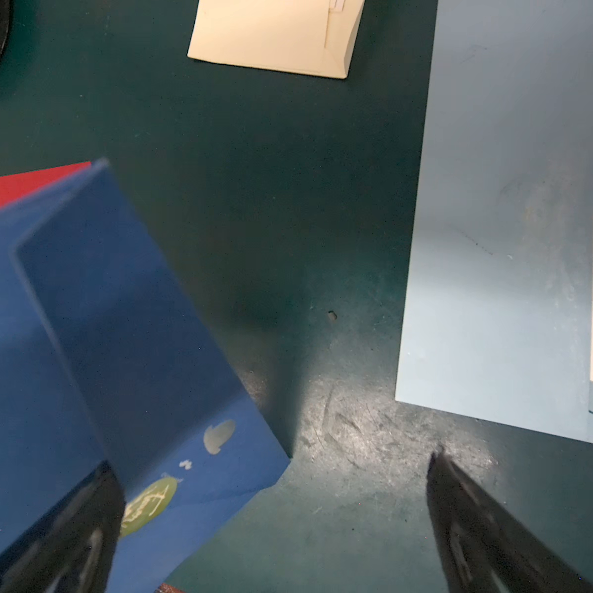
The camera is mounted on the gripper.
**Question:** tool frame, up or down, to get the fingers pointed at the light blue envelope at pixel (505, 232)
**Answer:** Up

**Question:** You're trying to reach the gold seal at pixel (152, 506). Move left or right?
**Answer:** Left

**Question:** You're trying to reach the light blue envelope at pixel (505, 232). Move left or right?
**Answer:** Right

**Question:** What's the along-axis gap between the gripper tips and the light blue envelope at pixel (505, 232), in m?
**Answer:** About 0.109 m

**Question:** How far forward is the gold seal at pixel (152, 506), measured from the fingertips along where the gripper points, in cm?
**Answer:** About 1.2 cm

